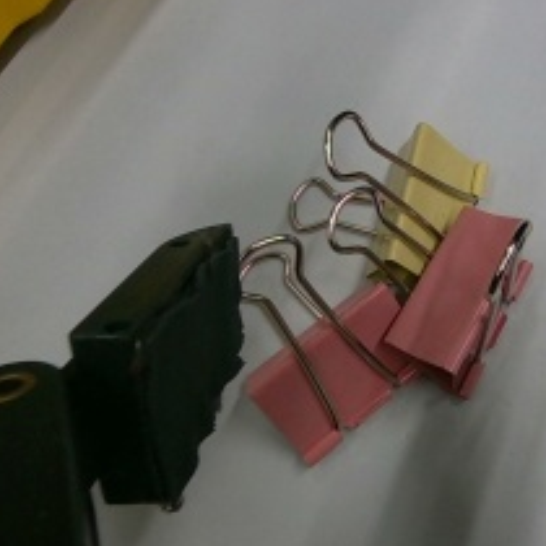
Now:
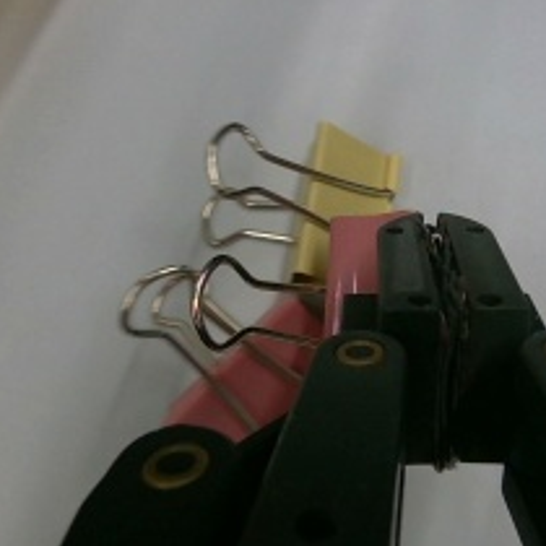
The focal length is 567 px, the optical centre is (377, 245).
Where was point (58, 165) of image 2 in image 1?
[155, 139]
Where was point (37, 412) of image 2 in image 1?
hidden
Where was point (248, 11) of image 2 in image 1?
[347, 18]
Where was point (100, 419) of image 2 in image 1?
hidden
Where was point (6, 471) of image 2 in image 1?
hidden
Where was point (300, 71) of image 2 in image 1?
[393, 78]
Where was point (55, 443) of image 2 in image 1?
hidden
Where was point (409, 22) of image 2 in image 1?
[501, 43]
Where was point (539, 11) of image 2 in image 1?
out of view
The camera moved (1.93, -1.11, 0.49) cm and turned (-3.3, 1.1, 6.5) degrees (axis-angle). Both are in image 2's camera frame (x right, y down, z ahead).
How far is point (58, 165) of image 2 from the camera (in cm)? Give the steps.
Match in image 1: (155, 139)
Lens distortion: small
Corrected for the turn = (155, 139) rotated by (3.3, -1.1, -6.5) degrees = (127, 131)
Shift in x = 127 - 58 = 69 px
Pixels from centre = 127 - 377 = -250 px
Depth = (focal length * move right - pixels from centre * move ahead) / shift = (567 * 1.93 - (-250) * 0.49) / 69 = (1094.31 - (-122.5)) / 69 = 1216.81 / 69 = 17.6 cm
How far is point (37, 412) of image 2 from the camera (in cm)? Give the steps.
Match in image 1: hidden, so can't triangulate
Depth ~ 14.8 cm
